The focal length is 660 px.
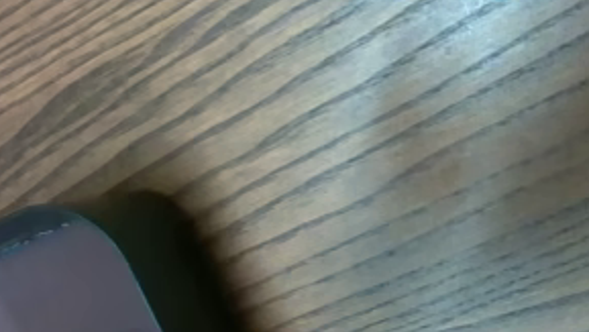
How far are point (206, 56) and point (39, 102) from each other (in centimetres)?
6.6

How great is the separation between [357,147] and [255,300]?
6.4 cm

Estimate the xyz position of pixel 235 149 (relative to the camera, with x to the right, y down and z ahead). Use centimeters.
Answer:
(-1.8, -0.5, 21.3)

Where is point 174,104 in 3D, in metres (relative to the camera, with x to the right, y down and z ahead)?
(-0.037, -0.019, 0.217)

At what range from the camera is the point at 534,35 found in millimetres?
172

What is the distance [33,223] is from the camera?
0.206 meters

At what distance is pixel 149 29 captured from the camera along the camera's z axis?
214 millimetres

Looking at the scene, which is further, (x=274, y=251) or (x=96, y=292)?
(x=96, y=292)

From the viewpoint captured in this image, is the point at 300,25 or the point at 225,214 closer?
the point at 300,25

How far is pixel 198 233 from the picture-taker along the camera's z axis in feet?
0.738

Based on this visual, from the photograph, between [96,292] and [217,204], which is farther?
[96,292]

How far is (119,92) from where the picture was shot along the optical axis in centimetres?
22.4

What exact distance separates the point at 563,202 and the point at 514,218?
0.015m

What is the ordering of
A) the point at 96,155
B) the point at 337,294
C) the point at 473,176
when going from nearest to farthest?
the point at 473,176 < the point at 337,294 < the point at 96,155

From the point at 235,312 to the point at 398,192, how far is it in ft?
0.236

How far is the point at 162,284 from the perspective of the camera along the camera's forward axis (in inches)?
7.84

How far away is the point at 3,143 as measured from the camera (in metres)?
0.246

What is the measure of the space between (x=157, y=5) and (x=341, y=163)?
7.5 cm

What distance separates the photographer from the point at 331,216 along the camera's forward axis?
0.206m

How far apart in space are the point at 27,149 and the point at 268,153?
90 millimetres

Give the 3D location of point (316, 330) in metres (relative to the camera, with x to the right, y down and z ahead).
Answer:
(0.008, 0.054, 0.218)

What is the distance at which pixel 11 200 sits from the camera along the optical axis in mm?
250

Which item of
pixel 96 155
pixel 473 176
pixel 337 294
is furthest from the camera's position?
pixel 96 155
